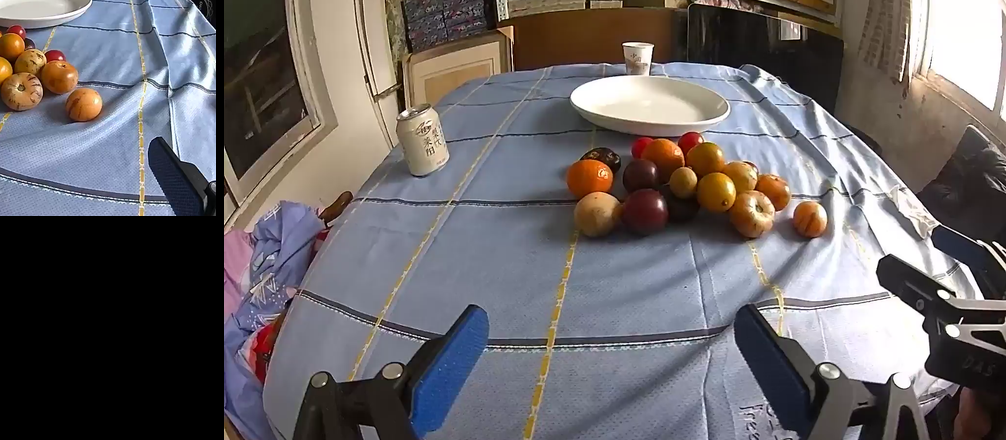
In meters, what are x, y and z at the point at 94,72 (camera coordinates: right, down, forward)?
(-0.019, -0.051, 0.320)

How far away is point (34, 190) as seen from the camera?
17.3 cm

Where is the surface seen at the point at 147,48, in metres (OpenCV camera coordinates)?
(0.070, -0.101, 0.384)

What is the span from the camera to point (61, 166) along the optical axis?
7.81 inches

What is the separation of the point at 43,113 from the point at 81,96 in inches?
1.88

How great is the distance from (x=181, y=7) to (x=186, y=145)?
447mm

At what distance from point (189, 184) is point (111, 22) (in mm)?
420

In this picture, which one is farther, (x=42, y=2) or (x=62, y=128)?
(x=42, y=2)

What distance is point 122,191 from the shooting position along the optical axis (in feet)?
0.635

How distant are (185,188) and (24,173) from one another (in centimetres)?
14.3

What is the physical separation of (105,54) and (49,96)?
0.434ft

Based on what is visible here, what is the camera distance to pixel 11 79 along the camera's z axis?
0.777ft

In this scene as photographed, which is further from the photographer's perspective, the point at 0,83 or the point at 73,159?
the point at 0,83

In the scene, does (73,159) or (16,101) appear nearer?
(73,159)

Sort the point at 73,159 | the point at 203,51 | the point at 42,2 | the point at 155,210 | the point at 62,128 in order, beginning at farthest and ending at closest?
the point at 42,2 → the point at 203,51 → the point at 62,128 → the point at 73,159 → the point at 155,210

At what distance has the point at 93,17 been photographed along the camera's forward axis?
45.6 centimetres

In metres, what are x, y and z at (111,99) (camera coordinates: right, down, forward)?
(0.004, -0.011, 0.284)

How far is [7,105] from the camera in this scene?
0.248 m

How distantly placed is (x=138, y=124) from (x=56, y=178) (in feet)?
0.373

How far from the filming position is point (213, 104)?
0.299 m

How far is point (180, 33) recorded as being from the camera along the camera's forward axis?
0.430 m

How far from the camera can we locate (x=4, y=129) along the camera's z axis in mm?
219

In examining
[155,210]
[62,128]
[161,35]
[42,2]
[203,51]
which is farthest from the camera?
[42,2]
